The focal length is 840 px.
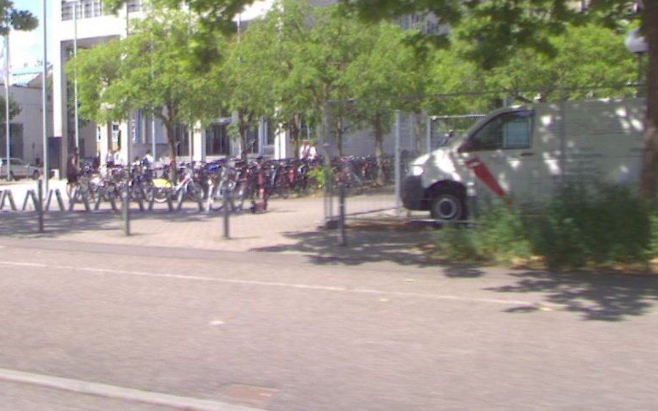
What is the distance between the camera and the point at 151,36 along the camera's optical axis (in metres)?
24.8

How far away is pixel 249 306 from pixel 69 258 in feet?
12.0

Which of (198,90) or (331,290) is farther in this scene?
(198,90)

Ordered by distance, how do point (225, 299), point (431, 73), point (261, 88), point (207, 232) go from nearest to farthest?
point (225, 299) → point (207, 232) → point (261, 88) → point (431, 73)

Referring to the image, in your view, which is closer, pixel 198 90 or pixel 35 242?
pixel 35 242

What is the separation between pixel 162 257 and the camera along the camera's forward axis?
10084 millimetres

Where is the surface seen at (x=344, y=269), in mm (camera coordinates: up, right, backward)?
(-663, 141, -9377)

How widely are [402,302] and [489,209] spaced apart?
12.2 ft

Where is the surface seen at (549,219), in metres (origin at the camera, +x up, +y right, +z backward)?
(-0.13, 2.29, -9.70)

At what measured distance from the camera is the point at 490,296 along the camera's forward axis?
793 cm

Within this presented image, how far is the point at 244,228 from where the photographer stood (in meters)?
13.2

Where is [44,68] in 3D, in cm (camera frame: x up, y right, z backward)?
(474, -1024, -2891)

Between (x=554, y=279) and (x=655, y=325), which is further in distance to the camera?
(x=554, y=279)

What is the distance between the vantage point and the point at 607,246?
9593 millimetres

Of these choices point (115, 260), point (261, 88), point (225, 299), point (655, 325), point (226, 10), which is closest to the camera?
point (655, 325)

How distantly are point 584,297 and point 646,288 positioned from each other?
2.69 ft

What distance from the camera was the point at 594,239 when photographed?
31.3ft

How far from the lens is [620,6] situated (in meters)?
14.1

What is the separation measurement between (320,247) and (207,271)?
2154 mm

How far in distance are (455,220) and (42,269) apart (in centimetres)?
538

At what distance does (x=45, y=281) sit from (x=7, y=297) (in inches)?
35.0

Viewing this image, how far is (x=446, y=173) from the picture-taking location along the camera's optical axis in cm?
1390

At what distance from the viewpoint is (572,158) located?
13.4 m
